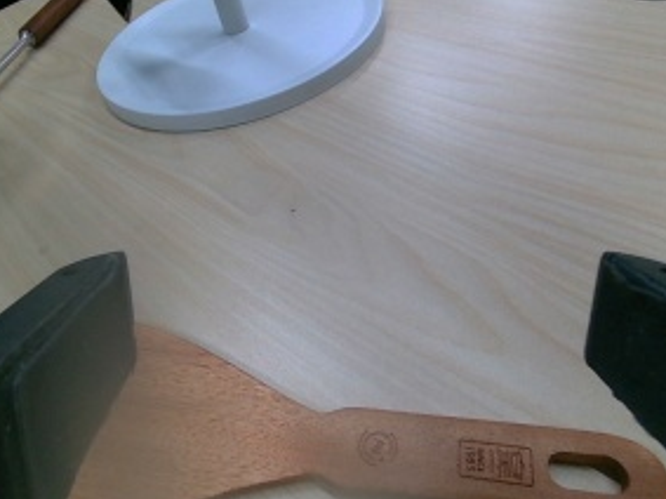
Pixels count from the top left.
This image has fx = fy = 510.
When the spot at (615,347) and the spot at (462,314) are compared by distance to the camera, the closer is the spot at (615,347).
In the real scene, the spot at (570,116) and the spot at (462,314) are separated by 0.127 m, point to point.
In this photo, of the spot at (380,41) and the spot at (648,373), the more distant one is the spot at (380,41).
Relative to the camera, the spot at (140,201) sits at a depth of 0.268 m.
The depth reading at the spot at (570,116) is 0.251 m.
